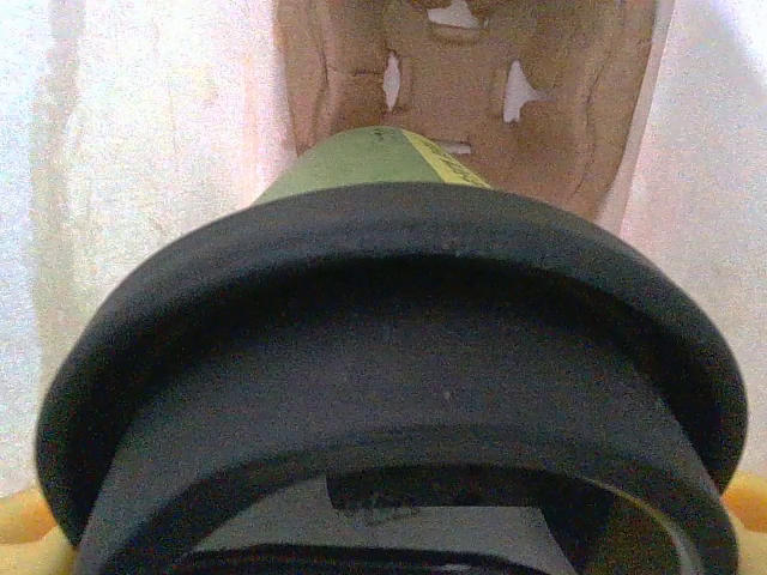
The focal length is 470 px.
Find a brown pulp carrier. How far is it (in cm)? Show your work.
Position in the image: (479, 108)
Edges: (289, 110), (634, 110)
Span in the image = 634 − 289 = 345 px
Real span ≈ 13.5 cm
Depth = focal length × real span / span in the image = 470 × 13.5 / 345 = 18.4 cm
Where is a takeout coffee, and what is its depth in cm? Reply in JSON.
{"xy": [385, 397], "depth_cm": 4.9}
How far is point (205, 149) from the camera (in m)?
0.19
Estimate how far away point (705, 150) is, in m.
0.19
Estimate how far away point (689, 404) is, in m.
0.07
